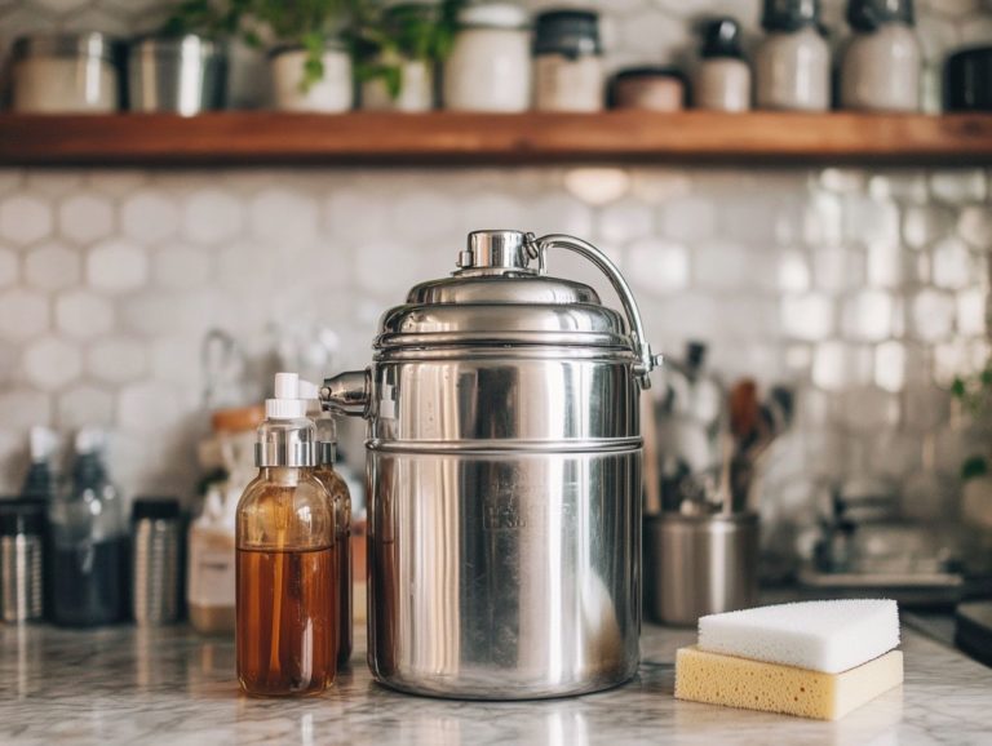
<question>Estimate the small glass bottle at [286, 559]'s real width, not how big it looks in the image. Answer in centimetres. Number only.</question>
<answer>5.2</answer>
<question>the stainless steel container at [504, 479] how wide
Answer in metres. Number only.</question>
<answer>0.142</answer>
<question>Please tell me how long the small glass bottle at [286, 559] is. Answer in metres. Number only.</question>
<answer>0.171</answer>
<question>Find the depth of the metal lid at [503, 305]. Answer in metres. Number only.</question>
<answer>0.937</answer>
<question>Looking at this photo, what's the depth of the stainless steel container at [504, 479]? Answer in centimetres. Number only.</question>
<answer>92.7</answer>
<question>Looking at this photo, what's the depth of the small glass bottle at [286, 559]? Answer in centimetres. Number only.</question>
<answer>94.1</answer>
